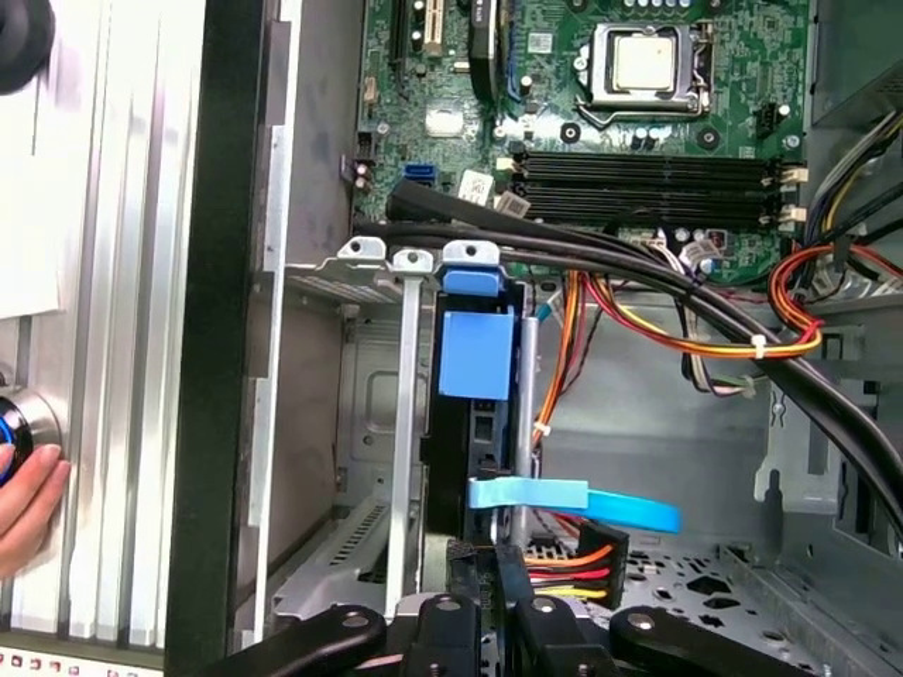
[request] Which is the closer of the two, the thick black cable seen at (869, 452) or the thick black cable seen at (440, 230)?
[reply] The thick black cable seen at (869, 452).
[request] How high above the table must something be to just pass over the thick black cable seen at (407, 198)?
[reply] ~8.7 cm.
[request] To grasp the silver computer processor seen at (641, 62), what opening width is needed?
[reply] ~3.3 cm.
